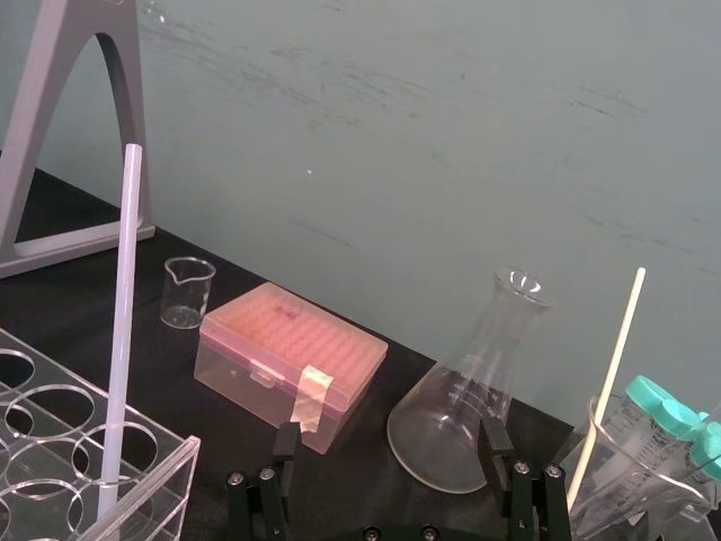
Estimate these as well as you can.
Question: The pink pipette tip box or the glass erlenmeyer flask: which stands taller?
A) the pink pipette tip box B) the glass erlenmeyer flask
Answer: B

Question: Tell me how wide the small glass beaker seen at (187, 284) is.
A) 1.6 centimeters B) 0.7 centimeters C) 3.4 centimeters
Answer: C

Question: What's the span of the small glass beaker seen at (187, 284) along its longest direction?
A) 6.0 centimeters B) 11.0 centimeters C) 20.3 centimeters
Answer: A

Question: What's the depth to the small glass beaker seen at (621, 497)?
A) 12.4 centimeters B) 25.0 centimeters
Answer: B

